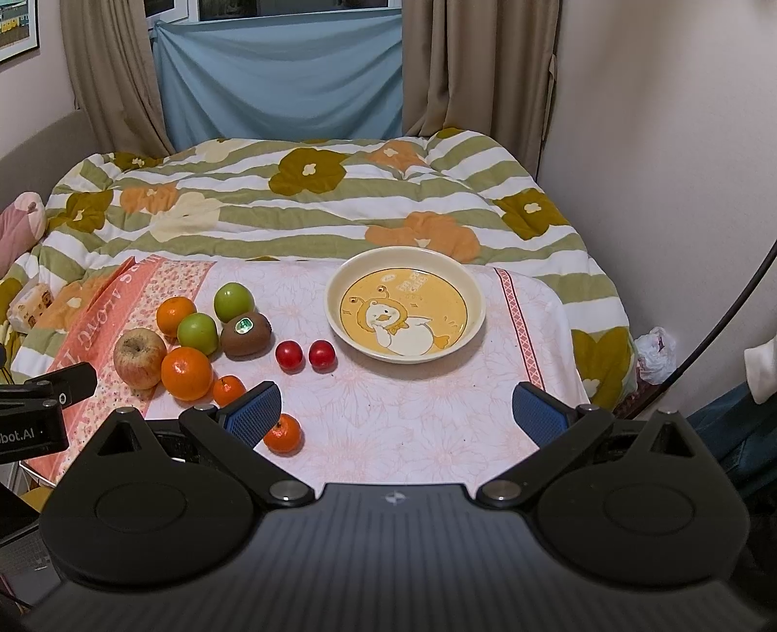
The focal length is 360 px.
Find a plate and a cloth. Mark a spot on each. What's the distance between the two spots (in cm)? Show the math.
Plate: at (335, 311), depth ≈ 44.3 cm
Cloth: at (389, 413), depth ≈ 36.2 cm
Gap in the image plane ≈ 12.3 cm
Depth gap = 44.3 - 36.2 = 8.1 cm
Straight-line distance = √(gap in the image plane² + depth gap²) = √(12.3² + 8.1²) = 14.7 cm
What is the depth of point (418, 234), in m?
0.898
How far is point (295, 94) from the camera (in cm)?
137.0
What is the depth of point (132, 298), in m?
0.463
